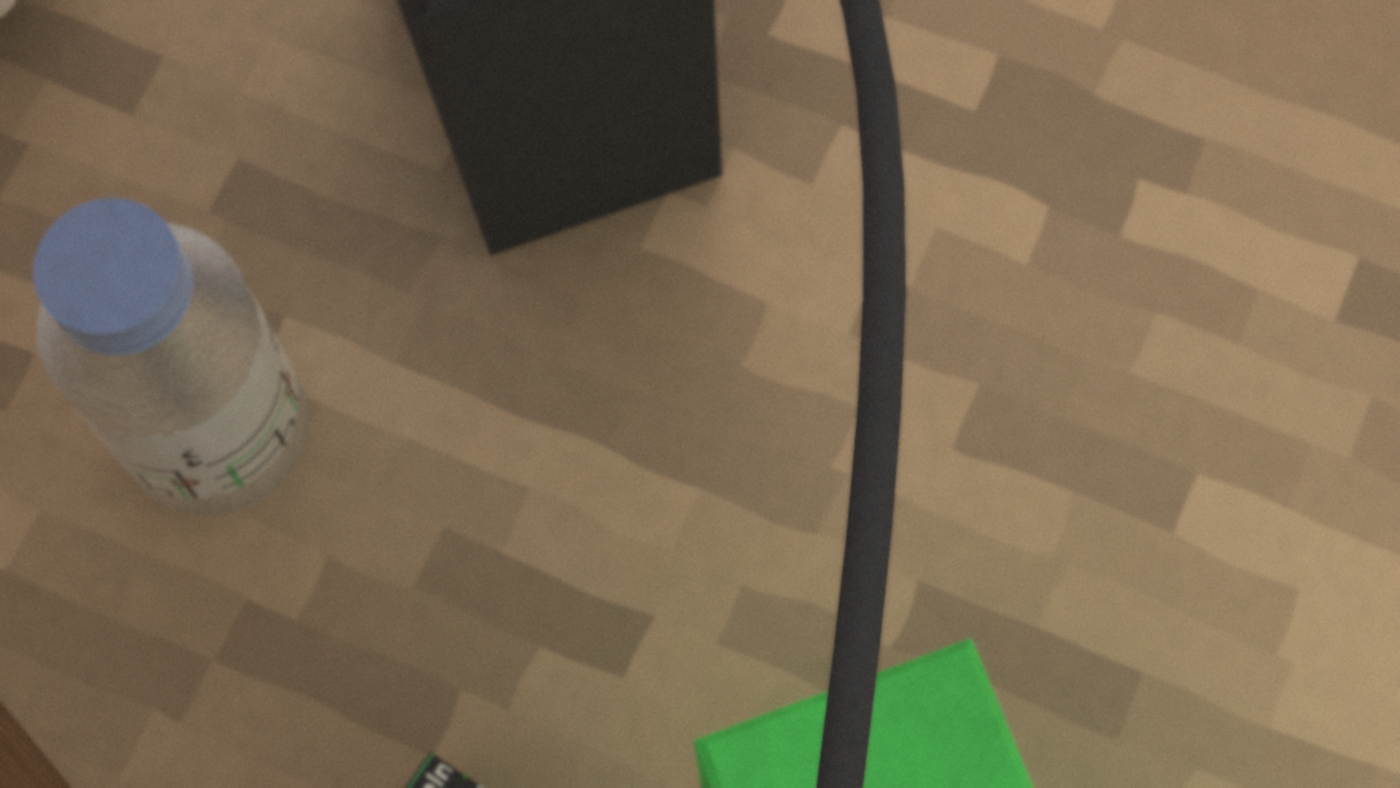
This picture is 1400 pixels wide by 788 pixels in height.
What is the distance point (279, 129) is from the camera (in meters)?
0.62

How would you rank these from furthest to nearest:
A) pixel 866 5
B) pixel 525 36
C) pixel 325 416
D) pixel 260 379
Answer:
pixel 325 416 > pixel 260 379 > pixel 525 36 > pixel 866 5

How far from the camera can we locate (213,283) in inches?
20.51

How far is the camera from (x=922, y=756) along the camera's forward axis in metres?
0.47

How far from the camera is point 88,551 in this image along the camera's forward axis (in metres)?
0.59

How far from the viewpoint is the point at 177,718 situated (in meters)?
0.57

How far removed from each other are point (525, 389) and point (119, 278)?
12.7 centimetres

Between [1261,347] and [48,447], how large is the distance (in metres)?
0.30

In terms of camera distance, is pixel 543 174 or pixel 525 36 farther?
pixel 543 174

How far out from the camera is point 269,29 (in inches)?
24.92

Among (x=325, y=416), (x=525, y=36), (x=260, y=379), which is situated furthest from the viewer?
(x=325, y=416)

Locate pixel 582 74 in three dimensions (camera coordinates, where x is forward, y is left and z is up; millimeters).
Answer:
(537, 26, 70)

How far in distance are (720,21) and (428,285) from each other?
10.3 centimetres

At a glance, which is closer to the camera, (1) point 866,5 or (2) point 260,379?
(1) point 866,5

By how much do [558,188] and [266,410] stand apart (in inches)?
3.50

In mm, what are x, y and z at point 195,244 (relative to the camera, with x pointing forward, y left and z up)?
(526, 109, 32)

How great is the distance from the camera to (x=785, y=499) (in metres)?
0.59

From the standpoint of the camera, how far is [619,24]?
52.2 cm

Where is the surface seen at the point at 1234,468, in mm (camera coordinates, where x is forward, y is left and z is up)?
(587, -128, -18)

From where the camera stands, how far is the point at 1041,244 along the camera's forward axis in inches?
23.90

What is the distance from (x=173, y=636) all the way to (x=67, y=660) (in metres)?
0.03

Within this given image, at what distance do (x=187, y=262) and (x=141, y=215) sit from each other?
0.01m

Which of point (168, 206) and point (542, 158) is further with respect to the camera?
point (168, 206)
